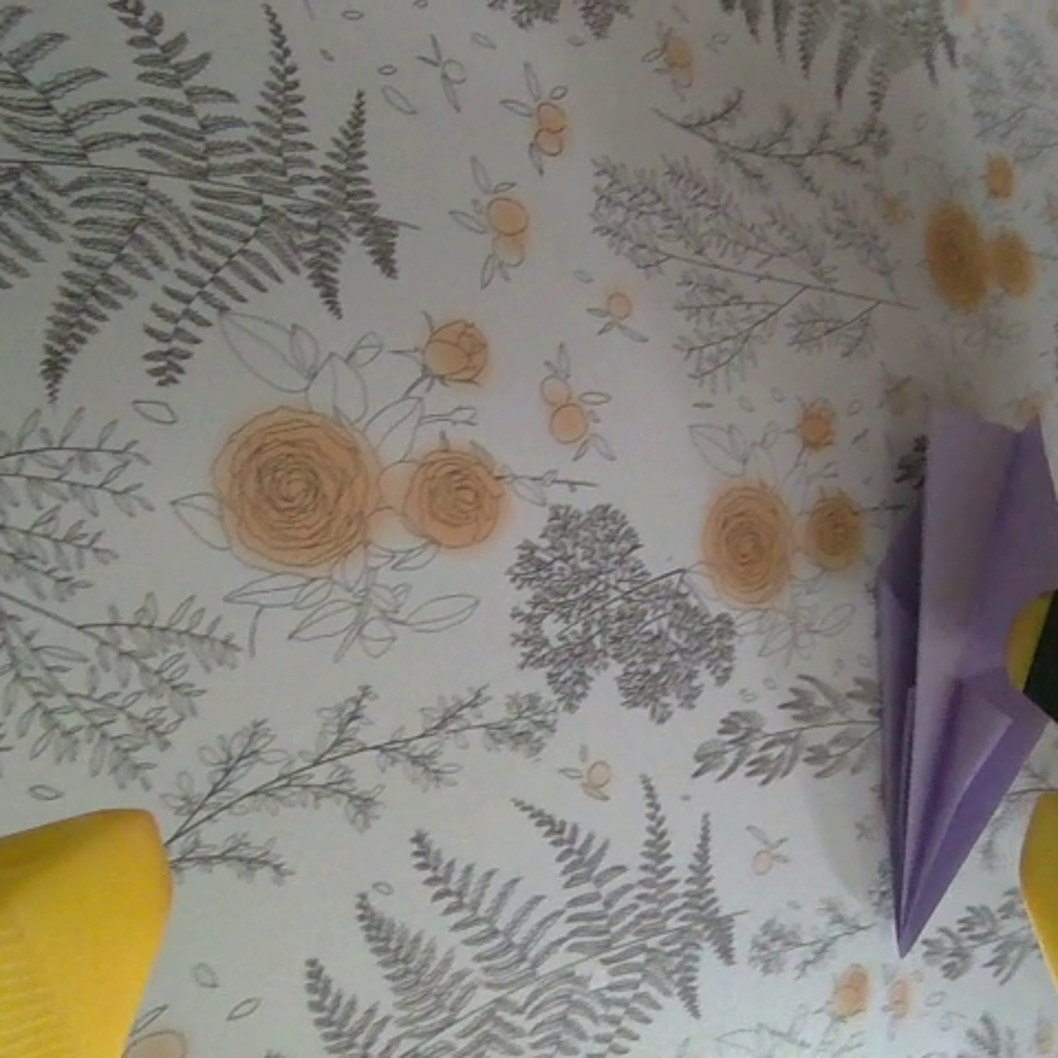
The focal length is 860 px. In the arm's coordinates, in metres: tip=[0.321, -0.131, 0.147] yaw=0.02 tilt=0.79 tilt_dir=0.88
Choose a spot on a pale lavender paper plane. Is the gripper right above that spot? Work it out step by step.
Pale lavender paper plane: pixel (981, 549)
Spot straight below the gripper: (288, 735)
Error right in the image ≈ 0.258 m
Error up in the image ≈ 0.053 m
Image right, in the arm's axes = (cos(yaw), sin(yaw)) = (cos(0.02), sin(0.02)) = (1.000, 0.020)
Image up, in the arm's axes = (-sin(yaw), cos(yaw)) = (-0.020, 1.000)
Move = error right × image right + error up × image up = 0.258 × (1.000, 0.020) + 0.053 × (-0.020, 1.000) = (0.257, 0.058) m
New position = tip + move = (0.321, -0.131) + (0.257, 0.058) = (0.578, -0.073) m
Length of the move = √(0.257² + 0.058²) = 0.263 m
Lined up (within 0.02 m)? 0.263 ≥ 0.02, so no
